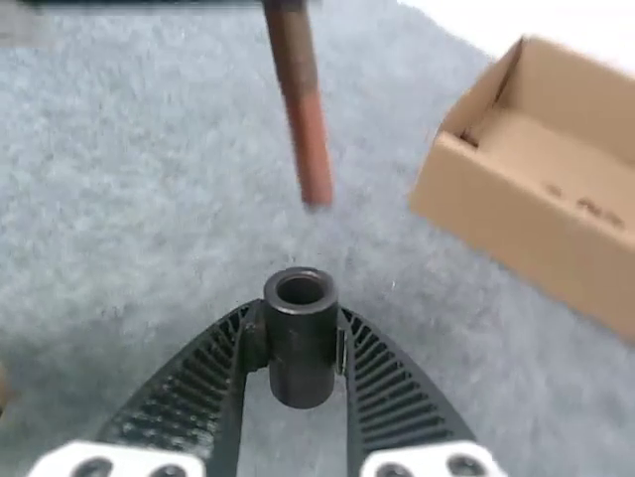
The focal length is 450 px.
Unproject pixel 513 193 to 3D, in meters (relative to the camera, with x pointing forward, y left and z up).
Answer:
(0.282, -0.117, 0.029)

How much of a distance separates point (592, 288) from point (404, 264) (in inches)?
4.62

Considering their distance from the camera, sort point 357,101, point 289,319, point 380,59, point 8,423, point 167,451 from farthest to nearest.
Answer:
point 380,59 > point 357,101 > point 8,423 > point 289,319 > point 167,451

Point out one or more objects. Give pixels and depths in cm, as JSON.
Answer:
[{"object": "black sleeve", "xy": [300, 333], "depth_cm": 11.4}]

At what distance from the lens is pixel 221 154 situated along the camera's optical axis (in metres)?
0.337

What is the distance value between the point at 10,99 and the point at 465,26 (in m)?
0.446

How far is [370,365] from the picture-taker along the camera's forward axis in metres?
0.102

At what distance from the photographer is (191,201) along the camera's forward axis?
0.308m

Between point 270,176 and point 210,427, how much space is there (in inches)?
10.29

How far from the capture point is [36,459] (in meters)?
0.204

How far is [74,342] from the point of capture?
0.782 feet

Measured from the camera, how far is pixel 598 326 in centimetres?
29.4

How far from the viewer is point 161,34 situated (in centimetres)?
41.7

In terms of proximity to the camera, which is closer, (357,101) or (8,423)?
(8,423)

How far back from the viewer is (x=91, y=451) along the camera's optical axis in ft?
0.236

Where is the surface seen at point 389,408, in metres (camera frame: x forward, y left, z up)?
(0.089, -0.012, -0.034)

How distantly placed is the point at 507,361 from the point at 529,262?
7.1 cm

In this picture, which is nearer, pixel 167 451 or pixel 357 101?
pixel 167 451
